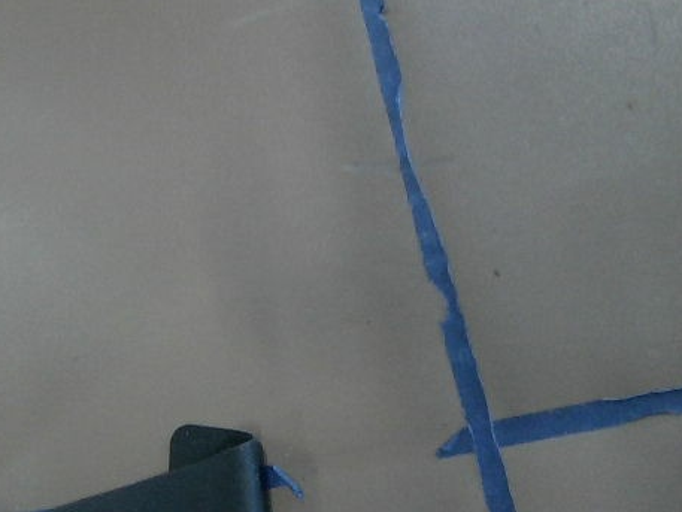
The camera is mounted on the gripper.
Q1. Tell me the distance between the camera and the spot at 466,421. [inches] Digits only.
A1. 10

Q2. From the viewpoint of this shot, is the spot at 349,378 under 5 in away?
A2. No.

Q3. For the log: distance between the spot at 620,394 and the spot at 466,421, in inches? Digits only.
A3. 2

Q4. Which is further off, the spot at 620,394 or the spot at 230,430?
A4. spot at 230,430

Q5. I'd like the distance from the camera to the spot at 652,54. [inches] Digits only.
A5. 10

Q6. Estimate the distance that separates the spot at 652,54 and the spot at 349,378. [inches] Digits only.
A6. 6

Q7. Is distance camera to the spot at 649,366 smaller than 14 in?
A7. Yes.

